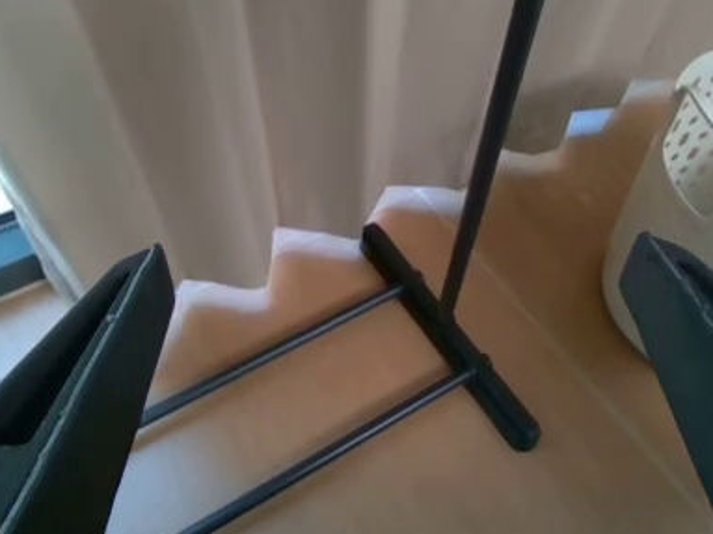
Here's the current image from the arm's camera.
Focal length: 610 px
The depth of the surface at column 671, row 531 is 73 cm.
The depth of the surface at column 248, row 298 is 92 cm.
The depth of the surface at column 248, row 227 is 79 cm.
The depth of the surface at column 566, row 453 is 79 cm.
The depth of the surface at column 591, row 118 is 119 cm.
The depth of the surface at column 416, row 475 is 76 cm.
